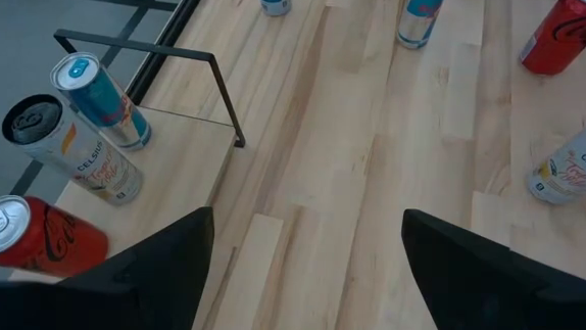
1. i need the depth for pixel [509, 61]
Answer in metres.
About 0.537 m.
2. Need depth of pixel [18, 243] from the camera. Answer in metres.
About 0.278 m.
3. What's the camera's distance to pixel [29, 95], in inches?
About 67.1 in.
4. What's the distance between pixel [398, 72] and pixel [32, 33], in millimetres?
About 2296 mm.
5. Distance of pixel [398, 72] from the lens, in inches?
About 21.4 in.
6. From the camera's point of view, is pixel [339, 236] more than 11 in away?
Yep.
